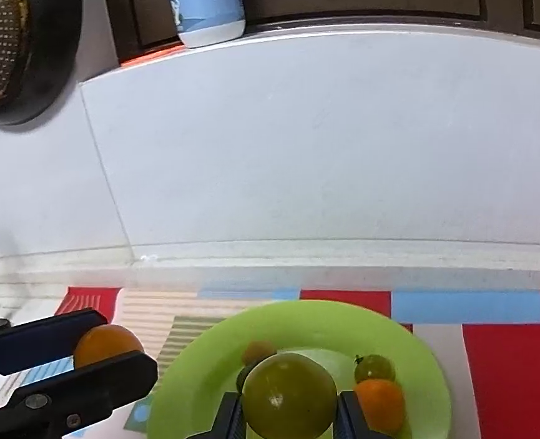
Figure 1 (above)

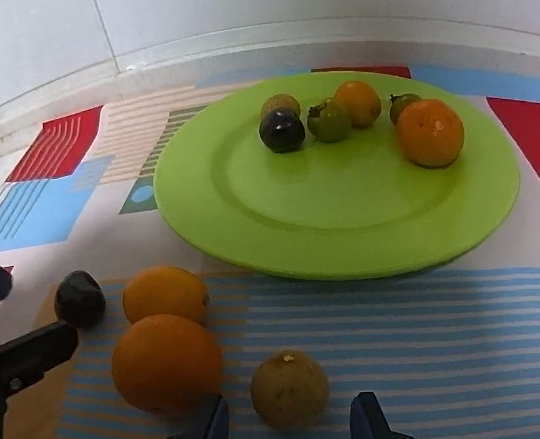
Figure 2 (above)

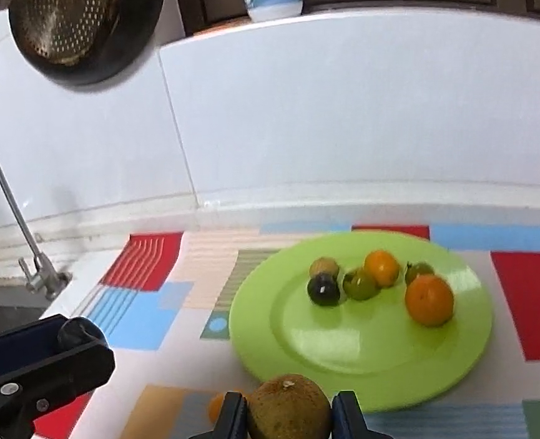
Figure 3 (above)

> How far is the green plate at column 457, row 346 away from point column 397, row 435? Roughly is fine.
82 mm
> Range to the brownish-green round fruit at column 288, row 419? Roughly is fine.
97 mm
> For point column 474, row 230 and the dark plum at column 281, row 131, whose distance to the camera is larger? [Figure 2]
the dark plum at column 281, row 131
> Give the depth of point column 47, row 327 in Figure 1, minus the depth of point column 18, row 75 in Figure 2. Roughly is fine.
-220 mm
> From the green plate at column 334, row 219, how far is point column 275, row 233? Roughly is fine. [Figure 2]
33 mm
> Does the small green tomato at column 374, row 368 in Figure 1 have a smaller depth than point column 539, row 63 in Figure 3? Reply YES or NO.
YES
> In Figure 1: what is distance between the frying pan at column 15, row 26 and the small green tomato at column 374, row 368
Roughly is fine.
414 mm
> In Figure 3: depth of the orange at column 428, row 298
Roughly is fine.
270 mm
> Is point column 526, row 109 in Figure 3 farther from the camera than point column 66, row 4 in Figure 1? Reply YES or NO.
YES
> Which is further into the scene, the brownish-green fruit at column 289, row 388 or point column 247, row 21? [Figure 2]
point column 247, row 21
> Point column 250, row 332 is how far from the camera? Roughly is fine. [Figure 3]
298 mm
